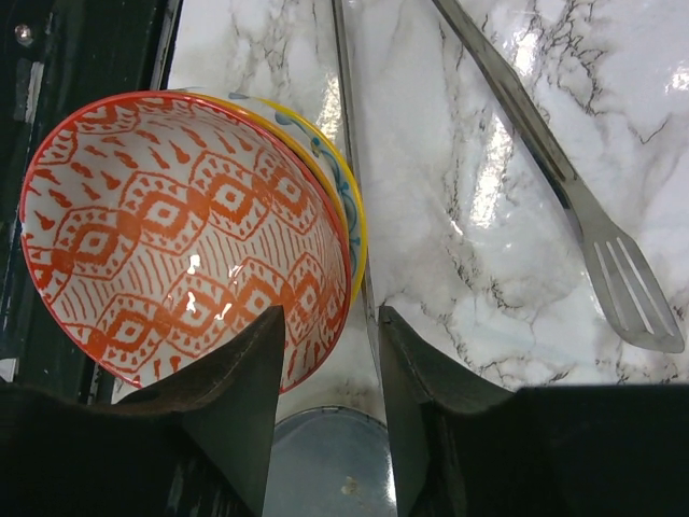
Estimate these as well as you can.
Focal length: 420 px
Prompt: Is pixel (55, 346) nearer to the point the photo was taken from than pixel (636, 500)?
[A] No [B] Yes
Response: [A] No

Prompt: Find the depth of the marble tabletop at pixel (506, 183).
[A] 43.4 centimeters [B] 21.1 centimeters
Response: [B] 21.1 centimeters

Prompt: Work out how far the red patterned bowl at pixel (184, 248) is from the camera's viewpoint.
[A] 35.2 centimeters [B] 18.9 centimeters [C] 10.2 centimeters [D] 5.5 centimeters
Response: [B] 18.9 centimeters

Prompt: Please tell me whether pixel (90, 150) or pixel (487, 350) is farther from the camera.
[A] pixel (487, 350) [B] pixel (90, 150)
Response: [A] pixel (487, 350)

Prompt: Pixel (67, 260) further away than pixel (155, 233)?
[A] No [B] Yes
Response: [A] No

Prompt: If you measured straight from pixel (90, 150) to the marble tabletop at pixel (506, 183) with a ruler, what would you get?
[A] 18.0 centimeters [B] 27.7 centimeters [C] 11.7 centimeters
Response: [A] 18.0 centimeters

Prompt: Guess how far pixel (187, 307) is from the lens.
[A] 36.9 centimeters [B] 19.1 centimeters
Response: [B] 19.1 centimeters

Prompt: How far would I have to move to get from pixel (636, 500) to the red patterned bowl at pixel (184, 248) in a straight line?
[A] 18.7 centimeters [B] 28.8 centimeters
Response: [A] 18.7 centimeters

